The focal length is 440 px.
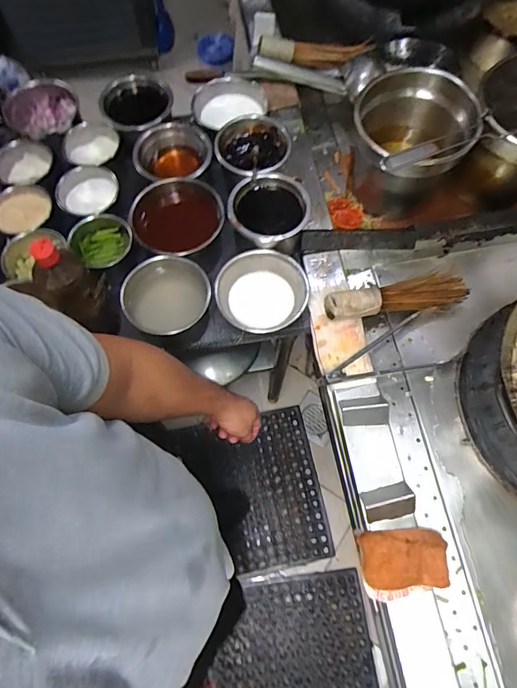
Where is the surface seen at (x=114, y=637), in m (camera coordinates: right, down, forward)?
(-0.095, 0.195, 0.288)

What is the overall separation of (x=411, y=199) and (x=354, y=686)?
1369 millimetres

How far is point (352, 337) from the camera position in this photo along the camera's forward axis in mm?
862

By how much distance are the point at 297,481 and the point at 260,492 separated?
5.20 inches

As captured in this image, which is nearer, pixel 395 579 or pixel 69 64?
pixel 395 579

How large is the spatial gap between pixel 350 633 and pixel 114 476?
1.354 metres

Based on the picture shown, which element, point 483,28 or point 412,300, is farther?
point 483,28

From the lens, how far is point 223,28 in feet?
6.782

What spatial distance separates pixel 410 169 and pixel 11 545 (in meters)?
0.862

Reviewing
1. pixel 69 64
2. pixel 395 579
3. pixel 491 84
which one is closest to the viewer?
pixel 395 579

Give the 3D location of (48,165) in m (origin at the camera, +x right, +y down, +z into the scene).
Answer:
(-0.458, -0.390, 0.952)

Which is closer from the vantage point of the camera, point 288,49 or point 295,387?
point 288,49

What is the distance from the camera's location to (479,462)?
0.822 m

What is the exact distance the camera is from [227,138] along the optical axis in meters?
0.949

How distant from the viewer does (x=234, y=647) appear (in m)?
1.333

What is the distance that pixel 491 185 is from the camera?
92.3 cm

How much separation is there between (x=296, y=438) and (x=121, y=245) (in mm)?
948

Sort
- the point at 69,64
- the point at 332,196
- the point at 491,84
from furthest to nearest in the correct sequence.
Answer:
the point at 69,64
the point at 332,196
the point at 491,84

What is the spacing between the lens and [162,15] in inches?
77.65

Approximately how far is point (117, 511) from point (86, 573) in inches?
1.74

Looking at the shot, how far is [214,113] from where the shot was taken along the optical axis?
105.0 centimetres

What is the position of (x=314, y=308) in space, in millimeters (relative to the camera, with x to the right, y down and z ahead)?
(113, -72, 873)

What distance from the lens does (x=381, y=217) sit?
99.0 centimetres
